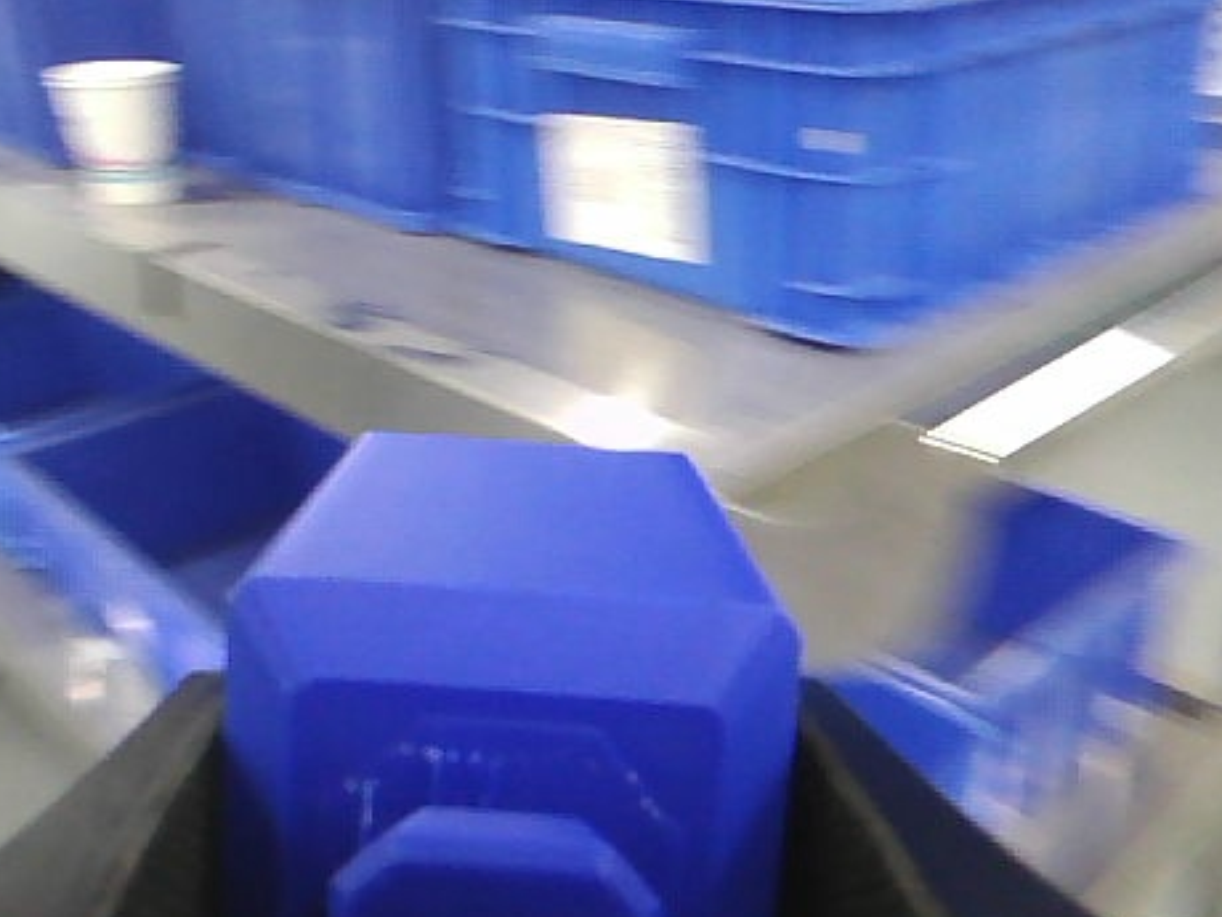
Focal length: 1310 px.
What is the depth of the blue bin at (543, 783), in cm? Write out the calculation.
Real span ≈ 4.3 cm
Edges: (230, 773), (785, 791)
Apparent span = √((785 - 230)² + (791 - 773)²) = 555 px
Depth = focal length × real span / apparent span = 1310 × 4.3 / 555 = 10.1 cm
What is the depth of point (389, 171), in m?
0.883
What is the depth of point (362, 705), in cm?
9.6
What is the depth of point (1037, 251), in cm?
72.7
